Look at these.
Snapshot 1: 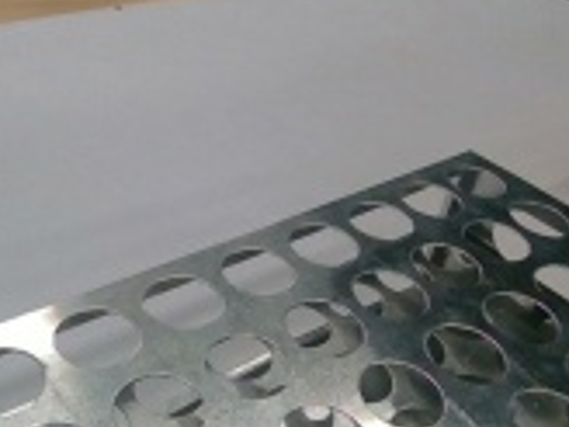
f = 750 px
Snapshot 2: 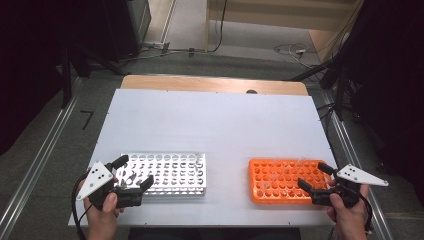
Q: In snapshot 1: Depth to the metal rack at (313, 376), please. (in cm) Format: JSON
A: {"result_cm": 16.6}
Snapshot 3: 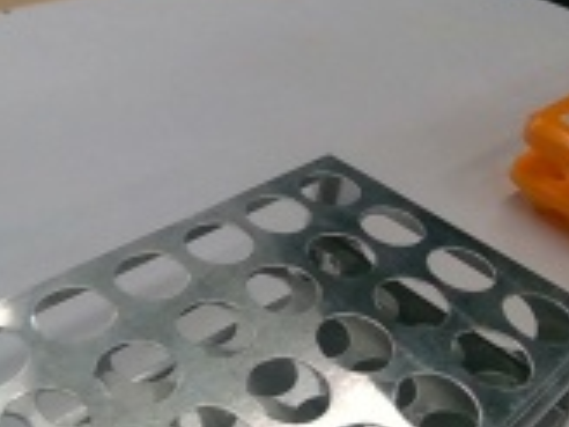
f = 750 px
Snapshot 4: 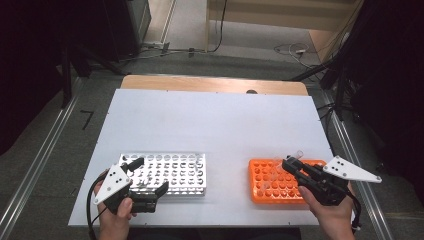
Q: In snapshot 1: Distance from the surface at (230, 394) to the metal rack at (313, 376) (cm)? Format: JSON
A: {"result_cm": 2.0}
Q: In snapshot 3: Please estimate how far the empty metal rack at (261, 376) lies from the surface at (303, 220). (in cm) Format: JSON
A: {"result_cm": 6.9}
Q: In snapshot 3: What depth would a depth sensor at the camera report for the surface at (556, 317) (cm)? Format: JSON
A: {"result_cm": 20.5}
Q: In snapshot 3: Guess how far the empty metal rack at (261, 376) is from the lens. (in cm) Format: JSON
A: {"result_cm": 16.8}
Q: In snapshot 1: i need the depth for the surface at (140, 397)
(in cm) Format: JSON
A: {"result_cm": 15.3}
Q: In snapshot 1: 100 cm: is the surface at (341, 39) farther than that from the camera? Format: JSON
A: {"result": false}
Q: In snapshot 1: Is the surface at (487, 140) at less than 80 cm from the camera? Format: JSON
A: {"result": true}
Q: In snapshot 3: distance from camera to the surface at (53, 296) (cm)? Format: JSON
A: {"result_cm": 17.7}
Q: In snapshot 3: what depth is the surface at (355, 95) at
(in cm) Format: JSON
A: {"result_cm": 45.4}
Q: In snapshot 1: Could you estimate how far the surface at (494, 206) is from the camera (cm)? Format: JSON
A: {"result_cm": 23.7}
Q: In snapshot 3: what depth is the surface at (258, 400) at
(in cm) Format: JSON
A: {"result_cm": 16.2}
